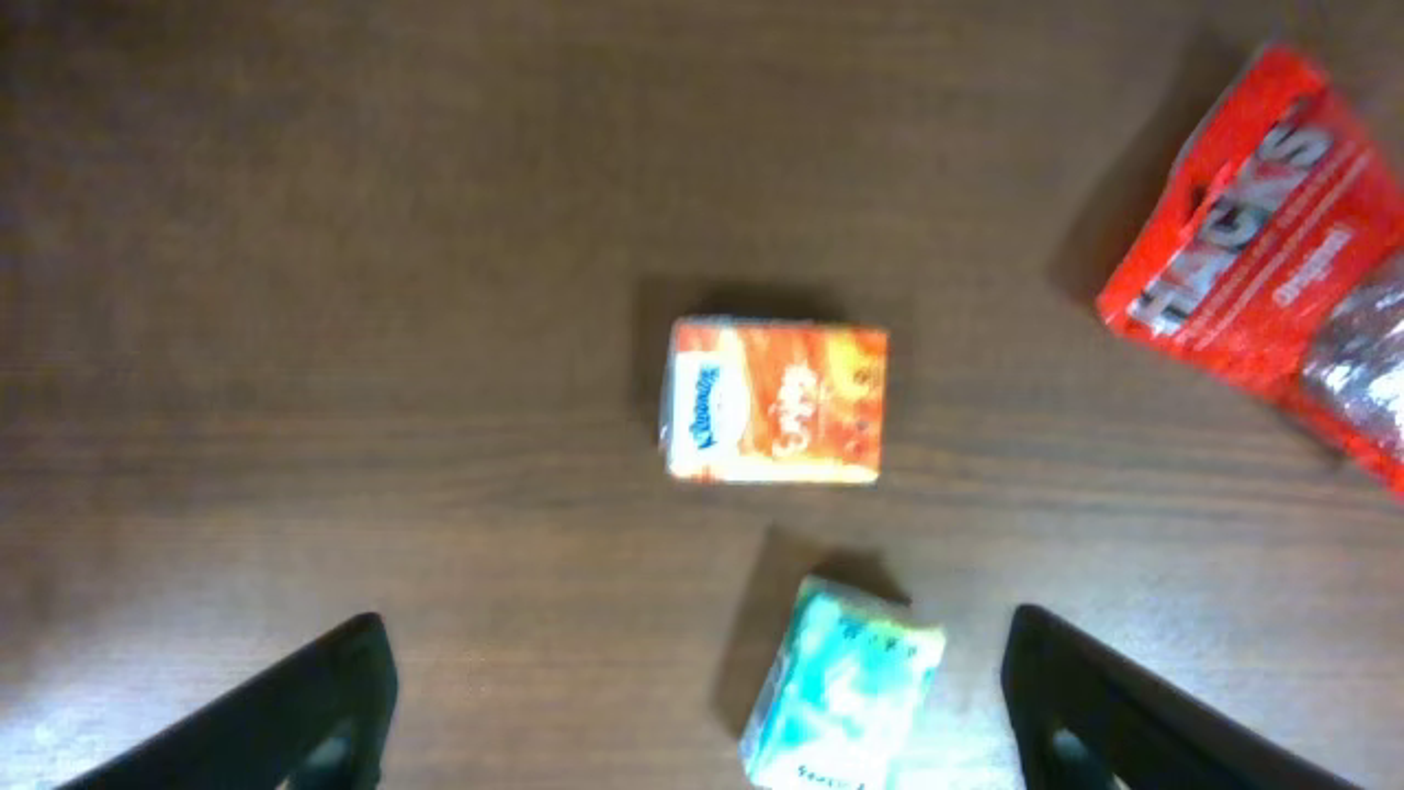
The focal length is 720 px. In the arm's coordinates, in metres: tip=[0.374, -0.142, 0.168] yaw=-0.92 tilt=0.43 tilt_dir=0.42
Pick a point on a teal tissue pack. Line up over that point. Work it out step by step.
Teal tissue pack: pixel (845, 690)
Going straight down, the gripper lands at: (650, 468)
Error right in the image ≈ 0.070 m
Error up in the image ≈ -0.077 m
Image right, in the arm's axes = (cos(yaw), sin(yaw)) = (cos(-0.92), sin(-0.92)) = (0.606, -0.796)
Image up, in the arm's axes = (-sin(yaw), cos(yaw)) = (0.796, 0.606)
Move = error right * image right + error up * image up = 0.070 * (0.606, -0.796) + (-0.077) * (0.796, 0.606) = (-0.019, -0.102) m
Target = tip + move = (0.374, -0.142) + (-0.019, -0.102) = (0.355, -0.244) m
Length of the move = sqrt((-0.019)^2 + (-0.102)^2) = 0.104 m
Lined up already (within 0.02 m)? 0.104 >= 0.02, so no
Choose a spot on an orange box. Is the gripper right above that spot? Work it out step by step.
Orange box: pixel (773, 391)
Going straight down, the gripper lands at: (650, 468)
Error right in the image ≈ 0.042 m
Error up in the image ≈ 0.030 m
Image right, in the arm's axes = (cos(yaw), sin(yaw)) = (cos(-0.92), sin(-0.92)) = (0.606, -0.796)
Image up, in the arm's axes = (-sin(yaw), cos(yaw)) = (0.796, 0.606)
Move = error right * image right + error up * image up = 0.042 * (0.606, -0.796) + 0.030 * (0.796, 0.606) = (0.049, -0.015) m
Target = tip + move = (0.374, -0.142) + (0.049, -0.015) = (0.423, -0.157) m
Length of the move = sqrt(0.049^2 + (-0.015)^2) = 0.051 m
Lined up (within 0.02 m)? 0.051 >= 0.02, so no
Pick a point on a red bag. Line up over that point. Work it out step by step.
Red bag: pixel (1275, 227)
Going straight down, the gripper lands at: (650, 468)
Error right in the image ≈ 0.225 m
Error up in the image ≈ 0.091 m
Image right, in the arm's axes = (cos(yaw), sin(yaw)) = (cos(-0.92), sin(-0.92)) = (0.606, -0.796)
Image up, in the arm's axes = (-sin(yaw), cos(yaw)) = (0.796, 0.606)
Move = error right * image right + error up * image up = 0.225 * (0.606, -0.796) + 0.091 * (0.796, 0.606) = (0.209, -0.124) m
Target = tip + move = (0.374, -0.142) + (0.209, -0.124) = (0.583, -0.266) m
Length of the move = sqrt(0.209^2 + (-0.124)^2) = 0.243 m
Lined up already (within 0.02 m)? 0.243 >= 0.02, so no
